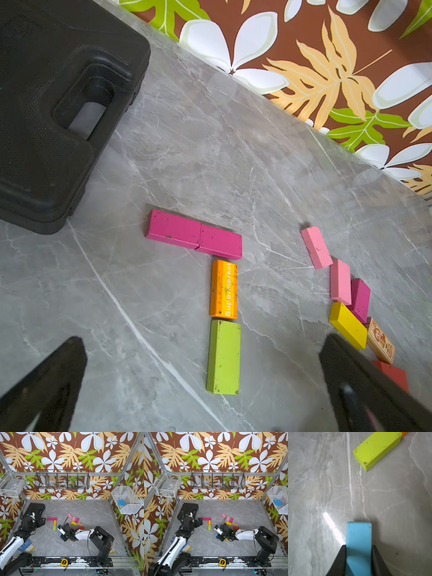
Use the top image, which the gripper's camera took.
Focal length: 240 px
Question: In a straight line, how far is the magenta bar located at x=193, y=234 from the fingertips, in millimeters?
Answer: About 185 millimeters

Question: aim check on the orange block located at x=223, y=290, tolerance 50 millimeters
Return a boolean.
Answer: False

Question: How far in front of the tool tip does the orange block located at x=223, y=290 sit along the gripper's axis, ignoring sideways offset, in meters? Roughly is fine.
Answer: About 0.14 meters

